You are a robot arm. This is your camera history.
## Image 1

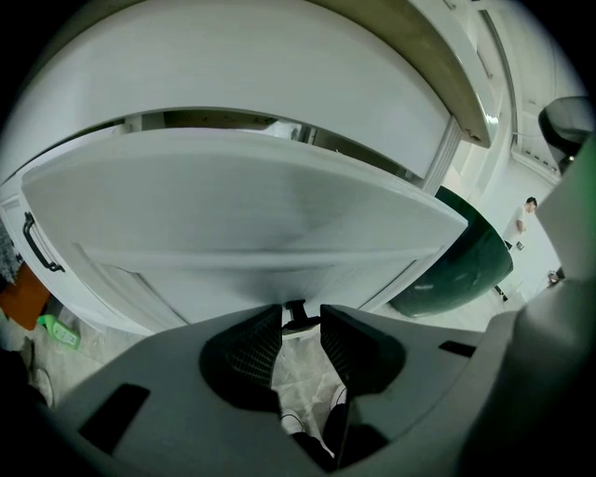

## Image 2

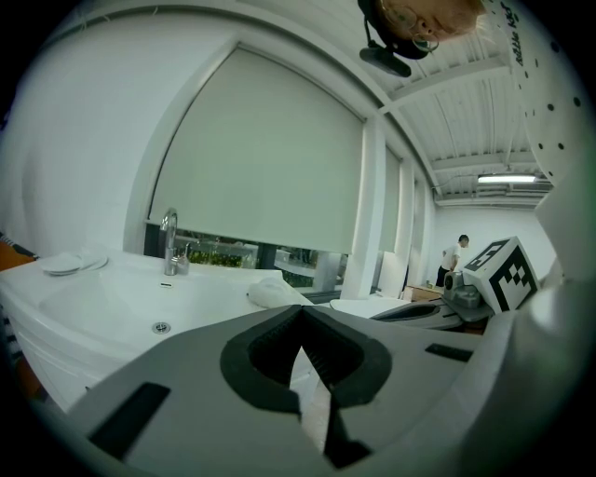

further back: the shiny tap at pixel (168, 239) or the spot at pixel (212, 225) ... The spot at pixel (212, 225)
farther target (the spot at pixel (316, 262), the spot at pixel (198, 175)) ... The spot at pixel (316, 262)
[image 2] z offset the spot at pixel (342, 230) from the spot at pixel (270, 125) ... 420 mm
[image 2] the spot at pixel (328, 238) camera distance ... 1141 mm
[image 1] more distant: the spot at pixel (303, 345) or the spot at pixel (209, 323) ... The spot at pixel (303, 345)
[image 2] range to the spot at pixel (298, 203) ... 971 mm
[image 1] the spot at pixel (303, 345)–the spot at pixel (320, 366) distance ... 92 mm
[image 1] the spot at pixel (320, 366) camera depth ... 364 mm
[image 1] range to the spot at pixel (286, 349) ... 385 mm
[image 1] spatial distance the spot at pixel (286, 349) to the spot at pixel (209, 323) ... 458 mm
